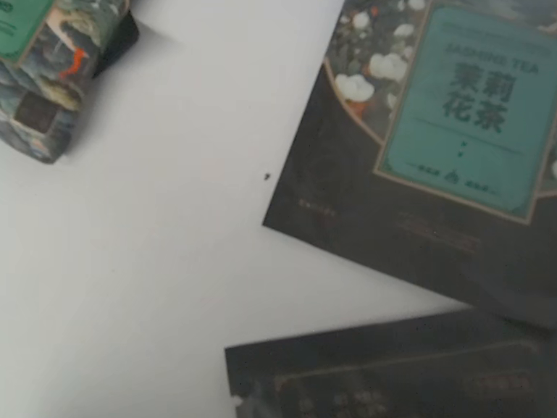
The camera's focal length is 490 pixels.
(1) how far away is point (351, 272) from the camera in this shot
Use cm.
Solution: 12.4 centimeters
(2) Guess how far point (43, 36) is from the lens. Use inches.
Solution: 5.0 inches
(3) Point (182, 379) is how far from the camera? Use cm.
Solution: 11.2 centimeters
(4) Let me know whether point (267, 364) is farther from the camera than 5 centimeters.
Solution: yep
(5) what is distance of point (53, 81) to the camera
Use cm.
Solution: 12.4 centimeters
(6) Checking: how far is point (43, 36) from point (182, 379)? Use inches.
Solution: 3.6 inches
